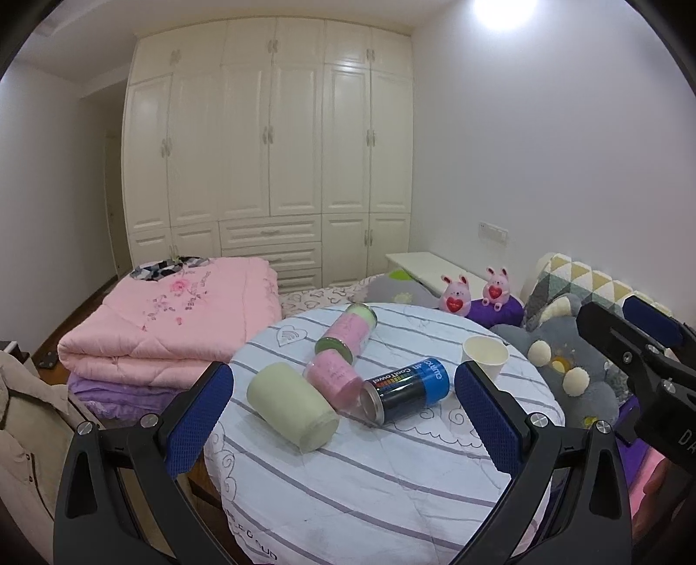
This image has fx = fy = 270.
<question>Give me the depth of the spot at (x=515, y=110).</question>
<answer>It's about 0.960 m away.</answer>
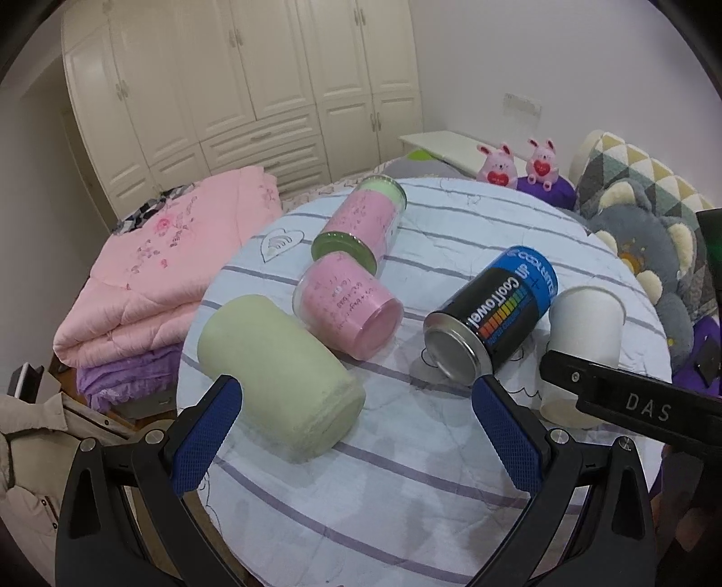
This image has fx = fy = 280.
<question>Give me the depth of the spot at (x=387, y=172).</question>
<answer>It's about 1.240 m away.</answer>
